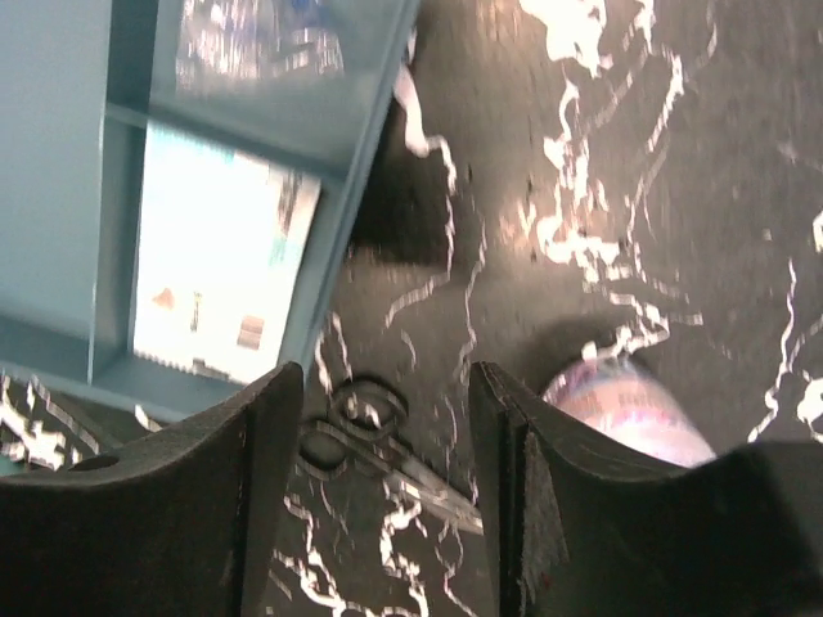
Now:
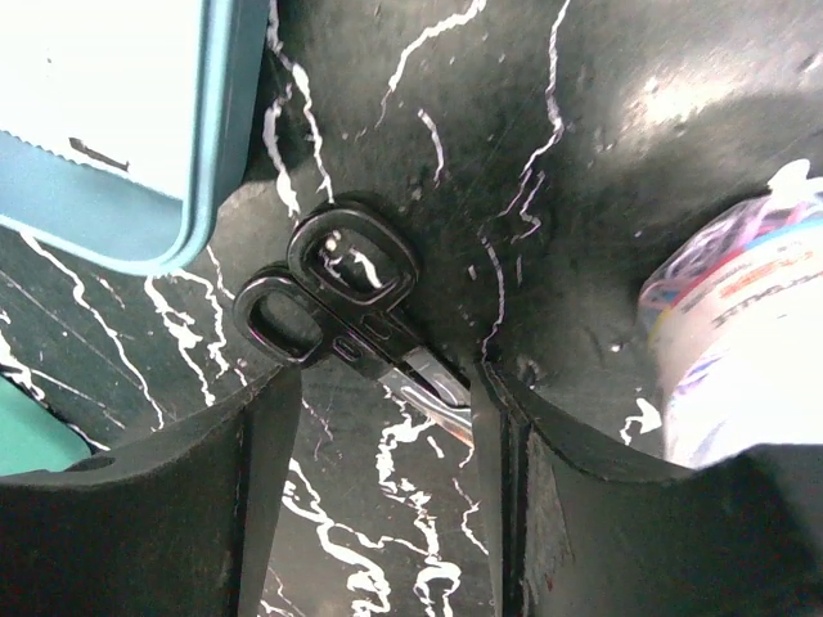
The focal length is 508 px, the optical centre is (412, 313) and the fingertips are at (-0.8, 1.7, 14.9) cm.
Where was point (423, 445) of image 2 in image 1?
[413, 529]
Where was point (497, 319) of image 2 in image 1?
[453, 439]
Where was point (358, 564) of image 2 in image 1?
out of view
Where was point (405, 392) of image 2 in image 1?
[400, 489]
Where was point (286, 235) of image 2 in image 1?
[323, 402]
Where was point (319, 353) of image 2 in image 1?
[343, 471]
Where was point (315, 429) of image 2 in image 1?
[335, 528]
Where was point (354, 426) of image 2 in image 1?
[363, 521]
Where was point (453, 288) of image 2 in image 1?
[425, 423]
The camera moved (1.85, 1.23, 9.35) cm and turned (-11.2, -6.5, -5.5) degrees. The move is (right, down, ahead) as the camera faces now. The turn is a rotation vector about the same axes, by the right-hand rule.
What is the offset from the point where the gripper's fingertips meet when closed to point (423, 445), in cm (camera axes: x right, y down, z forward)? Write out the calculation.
Match in image 1: (413, 529)
Lens distortion: small
Without the rotation = (413, 529) rotated by (11.2, 6.5, 5.5) degrees = (454, 422)
Disparity in x = 454 - 423 = 31 px
Pixels from centre = 454 - 412 = 42 px
Depth = (focal length * move right - pixels from centre * move ahead) / disparity = (508 * 1.85 - 42 * 9.35) / 31 = (939.8 - 392.7) / 31 = 547.1 / 31 = 17.6 cm
Right of the camera = (x - centre x) * depth / focal length = (423 - 412) * 17.6 / 508 = 0.4 cm
Down from the camera = (y - centre y) * depth / focal length = (445 - 313) * 17.6 / 508 = 4.6 cm
Offset = (right, down, depth) - fingertips = (0.4, 4.6, 17.6) - (-0.8, 1.7, 14.9) = (1.2, 2.9, 2.7) cm
If I closed now, would that point be between the fingertips? no
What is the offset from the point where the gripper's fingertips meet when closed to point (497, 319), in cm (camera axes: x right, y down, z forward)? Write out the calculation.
Match in image 1: (453, 439)
Lens distortion: small, but the shift is too small to rely on once the turn is undone
Depth ~ 13.8 cm
Right of the camera = (x - centre x) * depth / focal length = (497 - 412) * 13.8 / 508 = 2.3 cm
Down from the camera = (y - centre y) * depth / focal length = (319 - 313) * 13.8 / 508 = 0.2 cm
Offset = (right, down, depth) - fingertips = (2.3, 0.2, 13.8) - (-0.8, 1.7, 14.9) = (3.1, -1.5, -1.1) cm
If I closed now, would that point be between the fingertips? no
